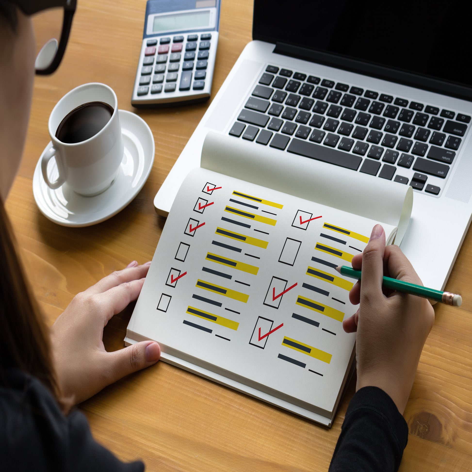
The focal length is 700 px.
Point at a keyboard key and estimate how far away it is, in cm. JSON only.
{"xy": [324, 154], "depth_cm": 85.7}
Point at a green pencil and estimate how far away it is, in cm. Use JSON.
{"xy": [408, 287], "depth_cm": 68.9}
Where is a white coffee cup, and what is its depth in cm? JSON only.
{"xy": [88, 153], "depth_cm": 79.4}
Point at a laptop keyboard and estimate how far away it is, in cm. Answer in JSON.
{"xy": [352, 127], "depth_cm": 87.7}
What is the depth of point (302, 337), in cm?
72.7
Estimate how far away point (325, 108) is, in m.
0.897
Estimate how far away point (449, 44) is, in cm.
85.7
